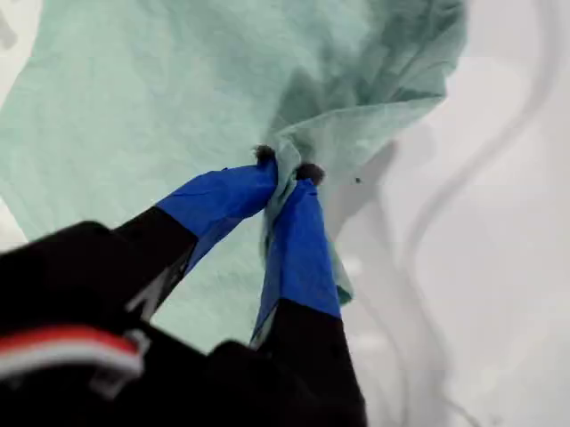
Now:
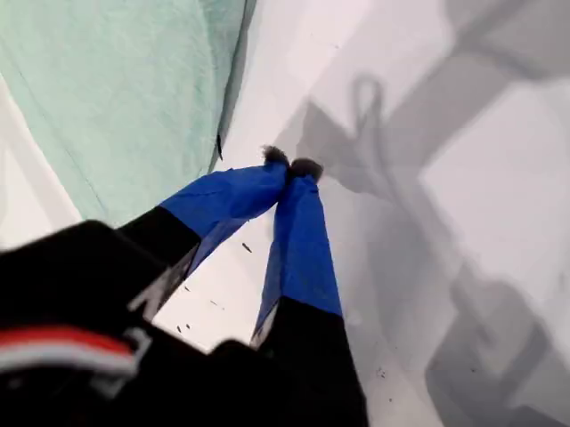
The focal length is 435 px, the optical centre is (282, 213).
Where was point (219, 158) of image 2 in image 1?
hidden
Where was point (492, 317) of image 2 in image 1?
out of view
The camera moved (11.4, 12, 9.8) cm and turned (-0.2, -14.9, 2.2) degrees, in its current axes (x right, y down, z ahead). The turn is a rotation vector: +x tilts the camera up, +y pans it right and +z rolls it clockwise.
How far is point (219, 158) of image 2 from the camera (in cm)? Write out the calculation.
In image 1: hidden, so can't triangulate
Depth by eye ≈ 22.5 cm
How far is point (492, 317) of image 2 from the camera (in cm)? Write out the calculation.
In image 1: out of view, so can't triangulate
Depth by eye ≈ 16.9 cm
